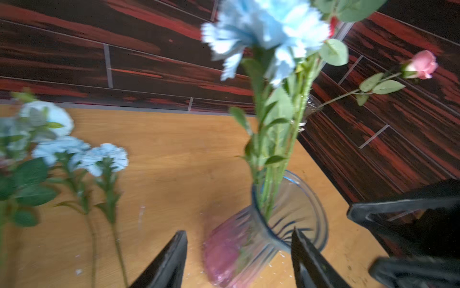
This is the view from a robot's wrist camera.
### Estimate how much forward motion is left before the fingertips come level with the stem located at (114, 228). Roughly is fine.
5 in.

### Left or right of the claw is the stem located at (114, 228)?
Left.

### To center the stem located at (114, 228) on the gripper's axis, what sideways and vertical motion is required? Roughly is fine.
Left: 8 in, down: 6 in.

